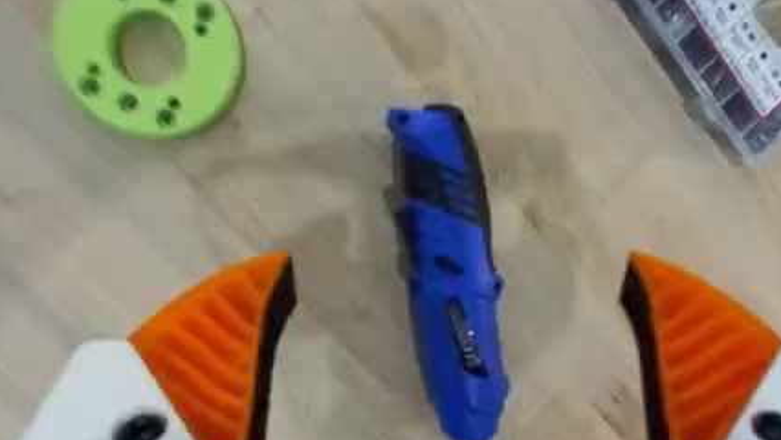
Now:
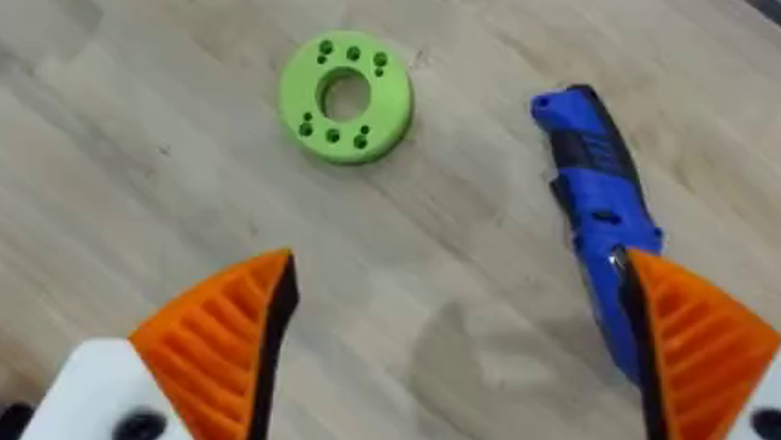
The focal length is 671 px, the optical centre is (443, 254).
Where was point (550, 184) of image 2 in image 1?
[395, 210]
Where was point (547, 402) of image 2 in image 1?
[350, 434]
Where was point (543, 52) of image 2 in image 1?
[413, 42]
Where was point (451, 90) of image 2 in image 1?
[295, 66]
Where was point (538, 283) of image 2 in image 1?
[361, 310]
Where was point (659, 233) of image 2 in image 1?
[498, 284]
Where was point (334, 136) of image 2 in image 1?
[130, 103]
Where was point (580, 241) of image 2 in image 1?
[417, 283]
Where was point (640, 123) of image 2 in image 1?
[504, 150]
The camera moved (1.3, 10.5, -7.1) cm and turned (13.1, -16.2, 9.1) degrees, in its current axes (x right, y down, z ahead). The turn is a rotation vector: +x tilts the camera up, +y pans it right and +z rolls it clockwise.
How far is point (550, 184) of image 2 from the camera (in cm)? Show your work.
Match in image 1: (395, 210)
Lens distortion: small
Without the rotation = (395, 210) rotated by (-13.1, 16.2, -9.1) degrees = (594, 358)
Parallax in y = 358 − 184 = 174 px
Pixels from centre = 358 − 254 = 104 px
Depth = (focal length × move down − pixels from centre × move ahead) / parallax = (671 × 10.5 − 104 × (-7.1)) / 174 = (7045.5 − (-738.4)) / 174 = 7783.9 / 174 = 44.7 cm
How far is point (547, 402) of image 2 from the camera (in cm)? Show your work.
Match in image 1: (350, 434)
Lens distortion: small
Without the rotation = (350, 434) rotated by (-13.1, 16.2, -9.1) degrees = (587, 613)
Parallax in y = 613 − 402 = 211 px
Pixels from centre = 613 − 254 = 359 px
Depth = (focal length × move down − pixels from centre × move ahead) / parallax = (671 × 10.5 − 359 × (-7.1)) / 211 = (7045.5 − (-2548.9)) / 211 = 9594.4 / 211 = 45.5 cm
